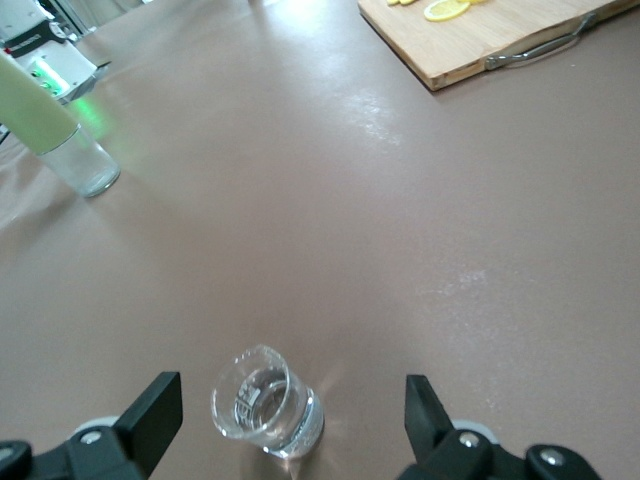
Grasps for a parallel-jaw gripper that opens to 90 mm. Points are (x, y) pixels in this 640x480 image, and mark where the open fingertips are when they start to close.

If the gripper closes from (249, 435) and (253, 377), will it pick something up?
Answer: No

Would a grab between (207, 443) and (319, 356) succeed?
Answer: Yes

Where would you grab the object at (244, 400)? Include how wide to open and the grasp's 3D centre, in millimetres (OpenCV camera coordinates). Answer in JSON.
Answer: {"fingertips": [[230, 457], [300, 352]], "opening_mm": 72, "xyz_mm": [-34, 99, 239]}

